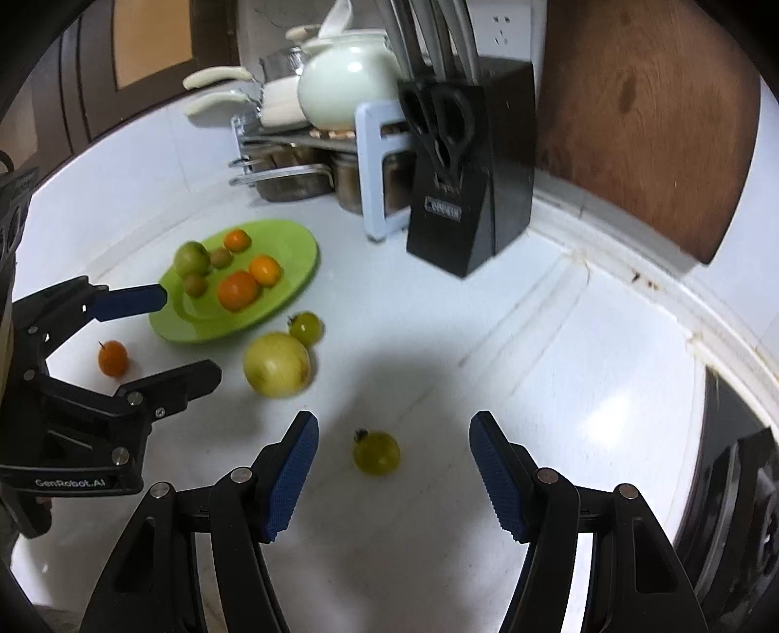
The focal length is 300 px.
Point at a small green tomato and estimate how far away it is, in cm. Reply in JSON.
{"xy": [375, 452], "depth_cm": 16.8}
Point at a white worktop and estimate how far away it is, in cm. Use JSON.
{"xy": [561, 342], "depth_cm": 25.0}
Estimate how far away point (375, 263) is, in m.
0.33
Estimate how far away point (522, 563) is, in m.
0.13
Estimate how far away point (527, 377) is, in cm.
22.6
